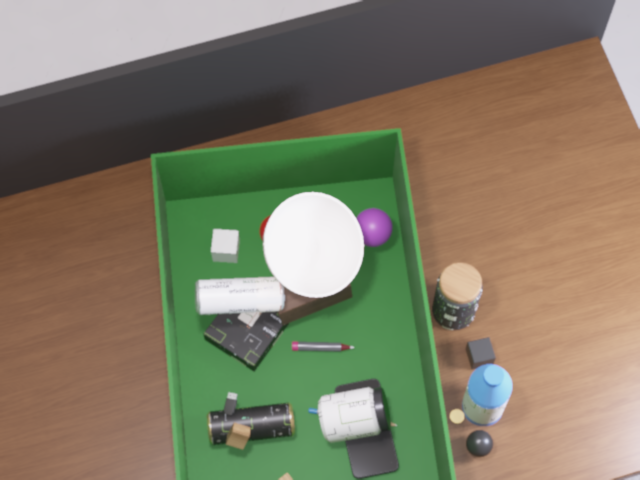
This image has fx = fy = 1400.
Distance from the bowl seen at [313, 244] to the ball seen at [374, 227], in m? A rough figure will do. Leave out the unit.

0.1

What is the true 3D distance from the can seen at [238, 295] to the cube seen at [480, 353], in m? A rough figure will do. Leave out the unit.

0.4

Between the spot at [365, 158] and the spot at [236, 370], what's the distance, in m? A rough figure will do. Leave out the unit.

0.4

Give me the direct distance from the spot at [229, 422] to the spot at [626, 359]. (in m) A rough figure will do. Leave out the unit.

0.6

At what distance from the camera does the ball seen at [374, 227] appear, in m? A rough figure will do. Leave out the unit.

2.2

Give the depth of the cube seen at [480, 353] relative to the camera. (in m) A rough figure will do. Leave out the unit.

2.2

For this image, determine the depth of the bowl seen at [313, 244]. (in m) A rough figure will do. Leave out the unit.

2.2

